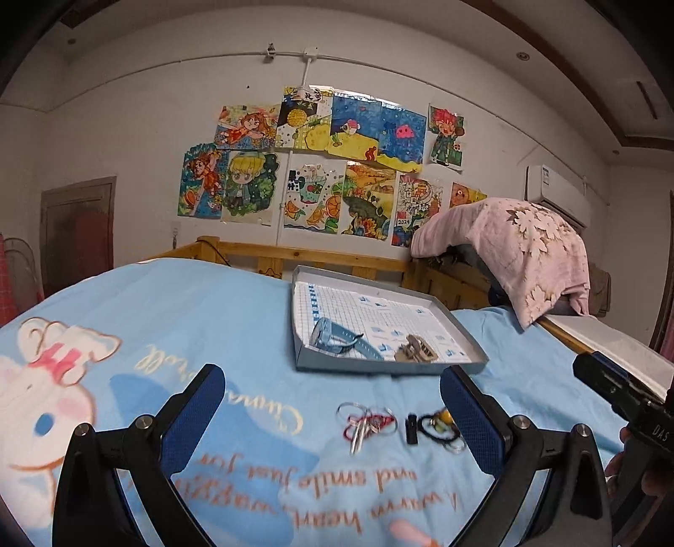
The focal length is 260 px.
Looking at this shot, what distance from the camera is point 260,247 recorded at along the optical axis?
46.49 inches

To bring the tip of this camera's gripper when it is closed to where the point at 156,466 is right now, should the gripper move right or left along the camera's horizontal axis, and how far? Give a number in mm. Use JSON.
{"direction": "left", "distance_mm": 45}

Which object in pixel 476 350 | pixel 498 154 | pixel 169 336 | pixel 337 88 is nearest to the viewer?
pixel 169 336

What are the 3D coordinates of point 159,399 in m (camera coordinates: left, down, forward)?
(0.161, 0.099, 0.187)

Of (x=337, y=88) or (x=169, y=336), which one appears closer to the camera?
(x=169, y=336)

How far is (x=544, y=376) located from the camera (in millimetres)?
340

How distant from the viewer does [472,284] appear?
894 millimetres

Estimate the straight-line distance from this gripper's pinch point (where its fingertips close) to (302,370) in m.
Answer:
0.22

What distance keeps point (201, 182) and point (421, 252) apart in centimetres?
110.7

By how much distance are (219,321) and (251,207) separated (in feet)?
3.18

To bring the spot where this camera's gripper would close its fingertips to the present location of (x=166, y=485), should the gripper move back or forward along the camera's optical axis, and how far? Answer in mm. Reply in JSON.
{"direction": "back", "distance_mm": 92}

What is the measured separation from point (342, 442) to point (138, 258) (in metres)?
1.45

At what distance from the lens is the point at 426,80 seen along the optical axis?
102.3 centimetres

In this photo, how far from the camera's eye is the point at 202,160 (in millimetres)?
1039

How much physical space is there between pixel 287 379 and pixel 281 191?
1.04 m

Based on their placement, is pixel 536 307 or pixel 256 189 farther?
pixel 256 189

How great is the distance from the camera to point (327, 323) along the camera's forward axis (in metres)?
0.36

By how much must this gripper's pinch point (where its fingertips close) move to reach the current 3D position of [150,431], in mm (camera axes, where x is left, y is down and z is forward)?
(54, 6, -76)

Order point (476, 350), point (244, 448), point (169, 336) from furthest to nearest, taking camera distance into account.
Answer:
1. point (476, 350)
2. point (169, 336)
3. point (244, 448)

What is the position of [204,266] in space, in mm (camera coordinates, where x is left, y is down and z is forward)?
(240, -49, 438)

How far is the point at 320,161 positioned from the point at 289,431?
3.847 feet

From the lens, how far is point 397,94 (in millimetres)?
1045

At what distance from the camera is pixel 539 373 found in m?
0.35

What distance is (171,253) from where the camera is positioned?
819 mm

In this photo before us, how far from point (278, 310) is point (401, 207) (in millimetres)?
1046

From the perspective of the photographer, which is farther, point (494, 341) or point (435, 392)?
point (494, 341)

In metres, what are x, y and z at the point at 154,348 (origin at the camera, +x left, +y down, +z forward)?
(0.194, 0.060, 0.229)
